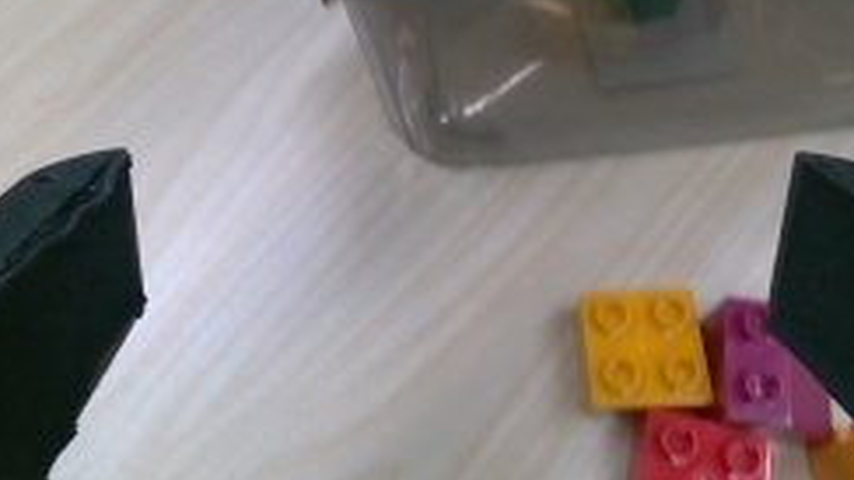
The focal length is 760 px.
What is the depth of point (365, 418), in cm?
22.7
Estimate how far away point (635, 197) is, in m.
0.250
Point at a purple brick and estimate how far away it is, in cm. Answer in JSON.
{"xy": [771, 397], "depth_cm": 19.0}
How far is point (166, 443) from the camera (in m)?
0.229
